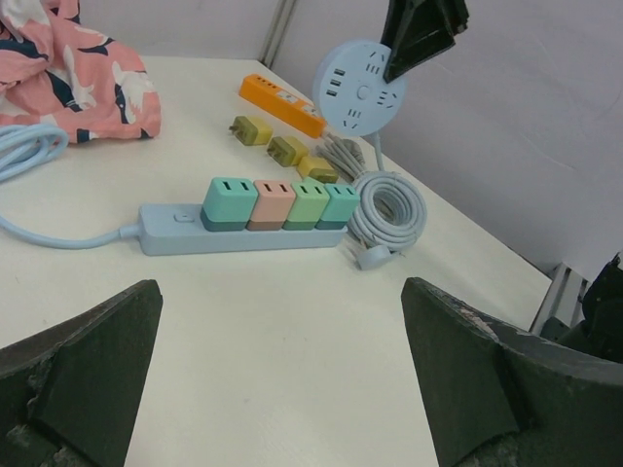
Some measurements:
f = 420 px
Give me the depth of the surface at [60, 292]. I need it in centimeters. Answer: 30.6 cm.
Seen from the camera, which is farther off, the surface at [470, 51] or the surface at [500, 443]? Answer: The surface at [470, 51].
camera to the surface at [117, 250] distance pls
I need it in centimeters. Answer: 35.8 cm.
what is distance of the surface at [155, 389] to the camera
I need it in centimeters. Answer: 28.3 cm.
